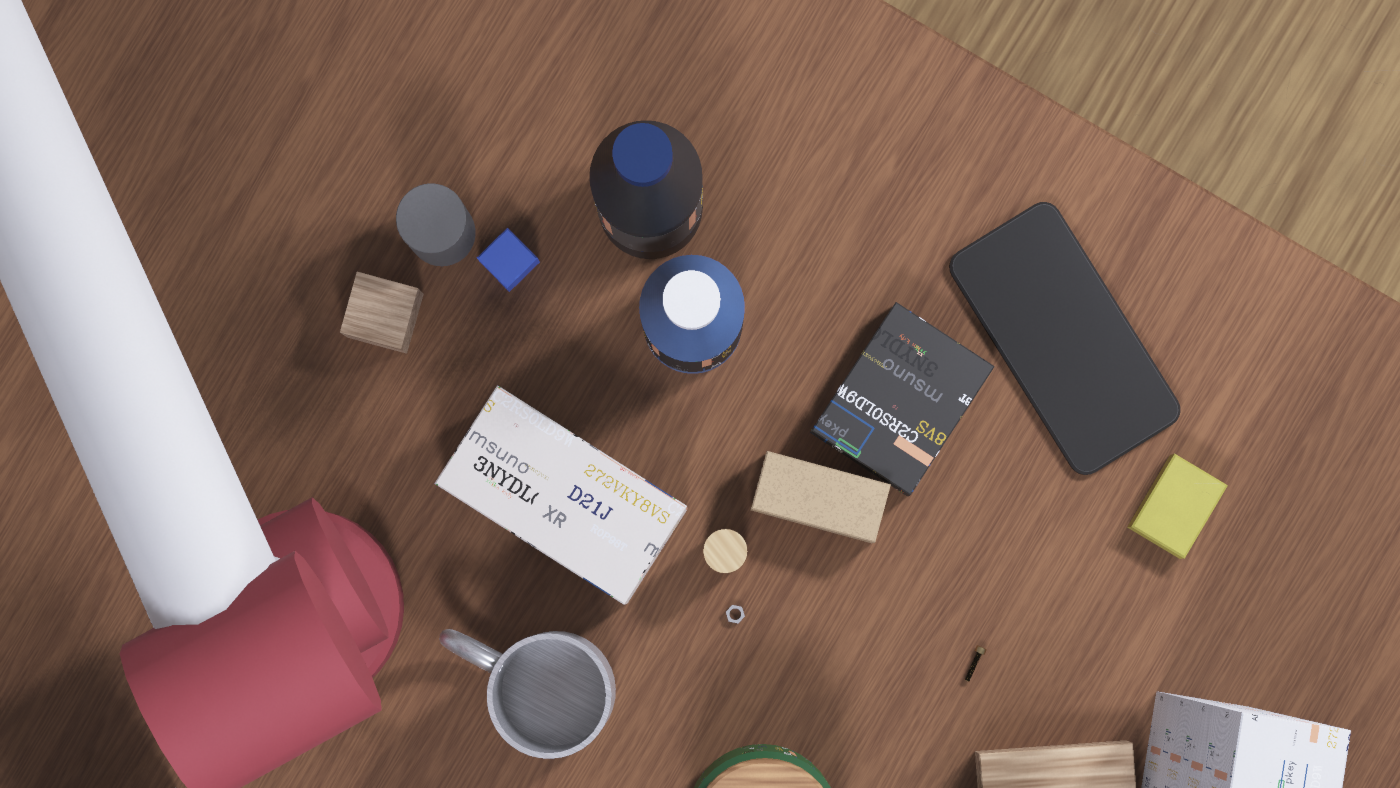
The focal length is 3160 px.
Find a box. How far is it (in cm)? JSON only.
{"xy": [820, 497], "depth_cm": 176.7}
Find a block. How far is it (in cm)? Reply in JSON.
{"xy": [508, 259], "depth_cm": 178.8}
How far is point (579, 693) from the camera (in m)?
1.794
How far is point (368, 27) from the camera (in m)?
1.821
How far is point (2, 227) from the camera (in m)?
1.498
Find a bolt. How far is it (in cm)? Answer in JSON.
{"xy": [975, 662], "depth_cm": 179.5}
